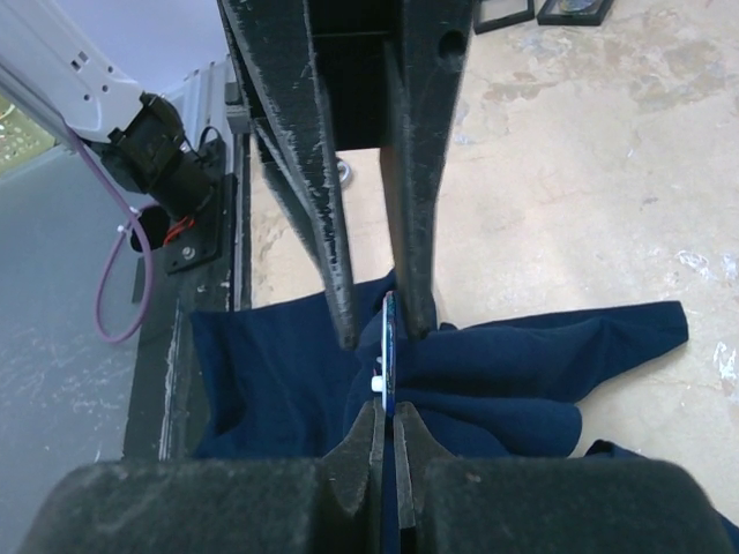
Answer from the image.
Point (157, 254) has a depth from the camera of 60cm.
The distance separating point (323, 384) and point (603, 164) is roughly 30cm.
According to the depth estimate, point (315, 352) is 44cm from the camera.
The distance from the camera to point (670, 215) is 37cm.
